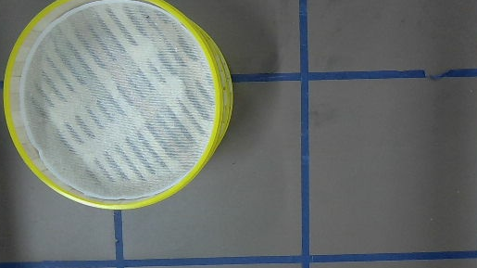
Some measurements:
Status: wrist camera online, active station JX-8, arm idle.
In the real world, how wide is the steamer near <115, 98>? Answer in inches. Reply in plain English.
The width across the steamer near <115, 98> works out to 8.8 inches.
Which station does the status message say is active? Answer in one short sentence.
The active station is JX-8.
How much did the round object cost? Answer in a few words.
Can't tell from the photo.
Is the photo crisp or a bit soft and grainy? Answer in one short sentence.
The photo is a bit soft and grainy.
what depth is the steamer near <115, 98> at
Answer in inches. Reply in plain English.
From the viewpoint of this photo, the steamer near <115, 98> is 18.3 inches away.
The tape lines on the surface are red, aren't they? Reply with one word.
Blue
